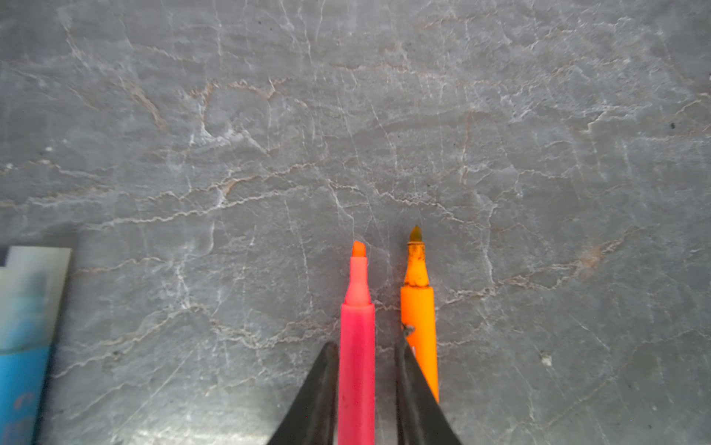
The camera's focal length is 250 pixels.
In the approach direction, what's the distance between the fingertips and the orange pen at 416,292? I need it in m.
about 0.023 m
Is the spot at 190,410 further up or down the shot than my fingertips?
down
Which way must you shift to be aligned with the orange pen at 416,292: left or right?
right
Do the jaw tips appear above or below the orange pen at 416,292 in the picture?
below
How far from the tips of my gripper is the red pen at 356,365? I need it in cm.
about 0.6 cm
